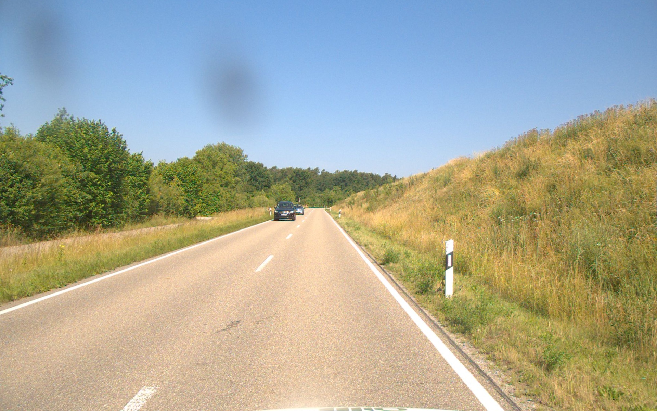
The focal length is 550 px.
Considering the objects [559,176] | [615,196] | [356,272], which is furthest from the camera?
[559,176]

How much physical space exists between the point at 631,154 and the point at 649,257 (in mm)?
7210

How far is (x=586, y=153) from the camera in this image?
60.4 feet

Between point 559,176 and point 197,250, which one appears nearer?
point 559,176

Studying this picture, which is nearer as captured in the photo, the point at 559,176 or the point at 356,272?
the point at 356,272

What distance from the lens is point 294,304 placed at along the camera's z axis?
8.33m

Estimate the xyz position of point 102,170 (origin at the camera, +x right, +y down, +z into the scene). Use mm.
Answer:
(-12900, -1664, 30846)

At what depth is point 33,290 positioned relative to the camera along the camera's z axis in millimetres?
8890

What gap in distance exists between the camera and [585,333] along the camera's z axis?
675cm

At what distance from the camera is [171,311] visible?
300 inches

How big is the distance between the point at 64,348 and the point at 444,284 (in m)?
5.81

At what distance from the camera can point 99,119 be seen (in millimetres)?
32831

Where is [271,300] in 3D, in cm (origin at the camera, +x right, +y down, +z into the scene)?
(-97, 147, 862)

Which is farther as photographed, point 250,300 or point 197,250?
point 197,250

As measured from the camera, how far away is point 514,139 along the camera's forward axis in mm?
30593

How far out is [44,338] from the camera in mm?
6065

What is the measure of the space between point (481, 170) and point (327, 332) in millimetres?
22396

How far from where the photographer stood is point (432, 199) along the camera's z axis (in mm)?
31854

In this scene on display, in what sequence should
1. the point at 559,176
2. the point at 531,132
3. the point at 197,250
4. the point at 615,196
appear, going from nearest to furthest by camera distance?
1. the point at 615,196
2. the point at 559,176
3. the point at 197,250
4. the point at 531,132

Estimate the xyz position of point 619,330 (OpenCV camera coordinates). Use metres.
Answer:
(3.41, 1.46, 6.60)

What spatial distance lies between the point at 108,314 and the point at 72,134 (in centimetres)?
2489

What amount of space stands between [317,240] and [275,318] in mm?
14947

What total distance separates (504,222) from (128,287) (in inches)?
436
